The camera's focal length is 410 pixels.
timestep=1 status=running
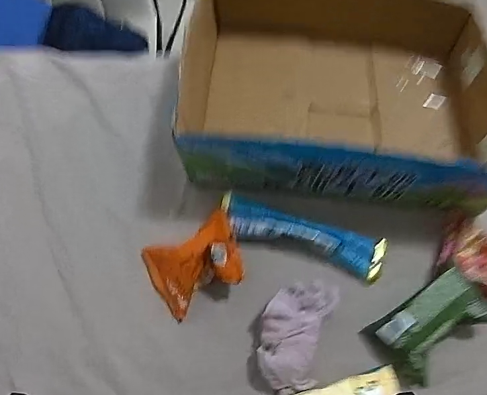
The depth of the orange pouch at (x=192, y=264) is 0.364 meters.
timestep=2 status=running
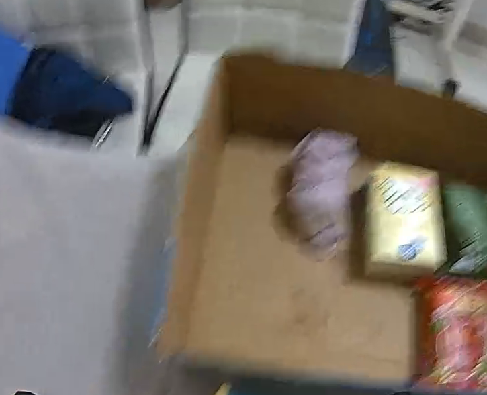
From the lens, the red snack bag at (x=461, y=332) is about 0.304 meters away.
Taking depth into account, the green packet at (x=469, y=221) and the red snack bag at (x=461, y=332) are 0.104 meters apart.
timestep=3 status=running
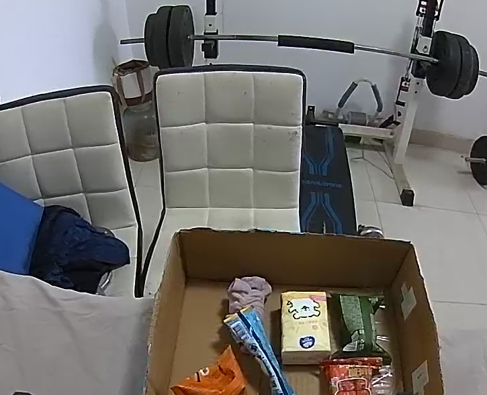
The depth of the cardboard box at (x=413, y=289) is 0.517 meters.
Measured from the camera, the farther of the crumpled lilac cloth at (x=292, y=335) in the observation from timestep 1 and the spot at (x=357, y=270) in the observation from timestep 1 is the spot at (x=357, y=270) in the observation from timestep 1.
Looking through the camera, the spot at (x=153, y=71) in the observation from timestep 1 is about 0.516 meters away.
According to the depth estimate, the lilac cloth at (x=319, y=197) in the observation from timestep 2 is 0.341 meters from the camera.
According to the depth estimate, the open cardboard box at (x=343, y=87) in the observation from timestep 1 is 0.489 meters from the camera.
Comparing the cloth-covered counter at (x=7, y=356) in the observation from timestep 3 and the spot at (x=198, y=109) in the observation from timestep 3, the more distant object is the spot at (x=198, y=109) in the observation from timestep 3.
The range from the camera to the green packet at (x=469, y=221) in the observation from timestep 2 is 0.345 meters.
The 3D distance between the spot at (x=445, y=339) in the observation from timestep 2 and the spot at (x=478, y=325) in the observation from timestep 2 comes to 0.038 meters.
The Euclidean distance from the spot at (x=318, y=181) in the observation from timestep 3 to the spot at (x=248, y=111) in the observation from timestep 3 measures 0.721 meters.
